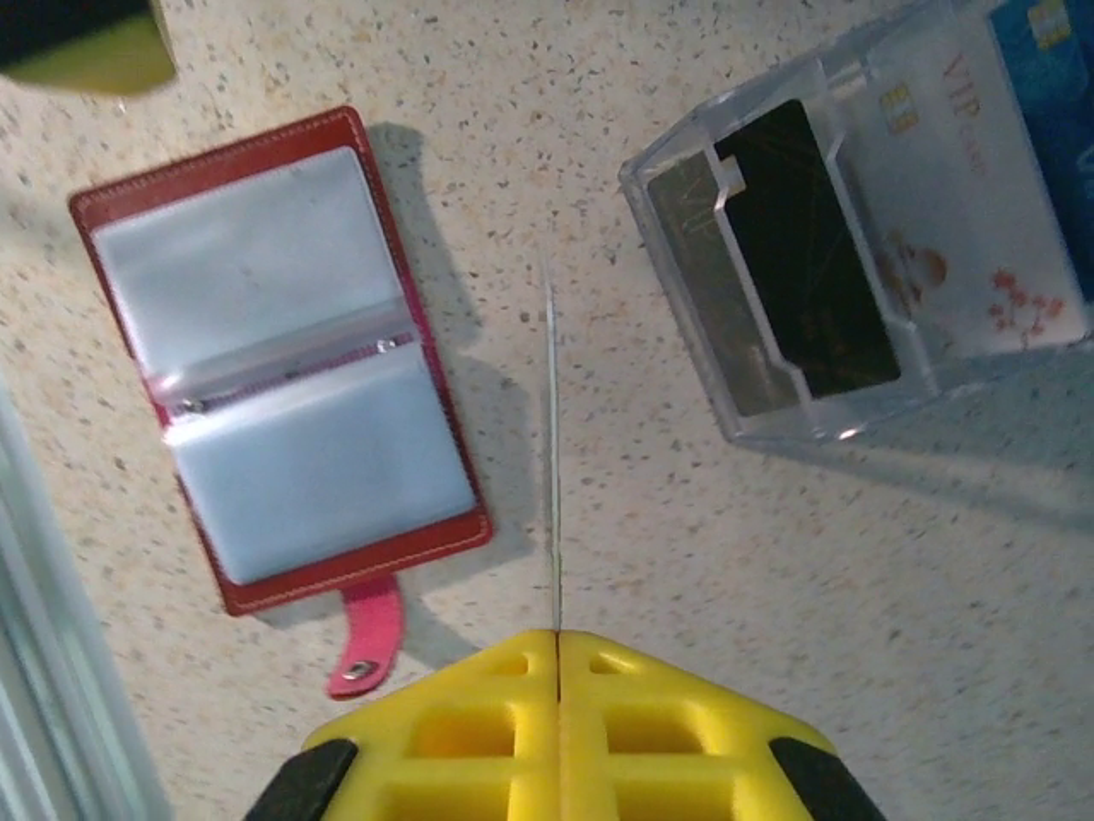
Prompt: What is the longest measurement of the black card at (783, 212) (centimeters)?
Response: 8.4 cm

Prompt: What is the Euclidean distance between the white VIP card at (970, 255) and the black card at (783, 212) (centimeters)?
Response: 5.3 cm

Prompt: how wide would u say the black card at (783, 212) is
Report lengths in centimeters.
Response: 3.0 cm

